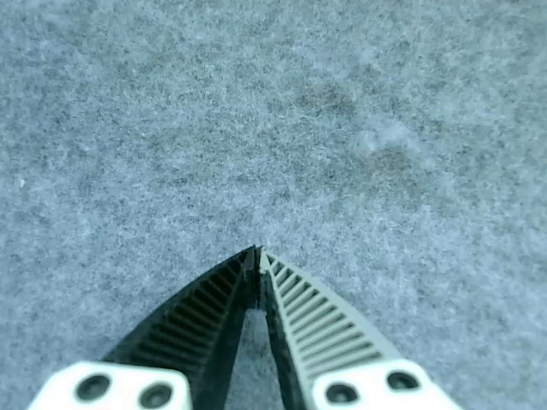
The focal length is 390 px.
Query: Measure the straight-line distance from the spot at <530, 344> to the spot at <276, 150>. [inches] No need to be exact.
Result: 4
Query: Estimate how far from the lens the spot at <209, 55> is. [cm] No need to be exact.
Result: 14
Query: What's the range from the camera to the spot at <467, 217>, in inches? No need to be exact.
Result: 5
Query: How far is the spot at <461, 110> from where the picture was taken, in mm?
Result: 134
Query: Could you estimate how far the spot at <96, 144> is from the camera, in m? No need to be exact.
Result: 0.14
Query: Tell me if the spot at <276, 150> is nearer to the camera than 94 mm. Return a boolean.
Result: False
